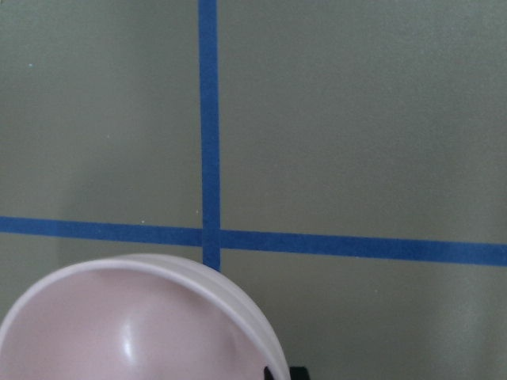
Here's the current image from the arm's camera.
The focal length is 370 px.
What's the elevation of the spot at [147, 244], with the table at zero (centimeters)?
About 0 cm.
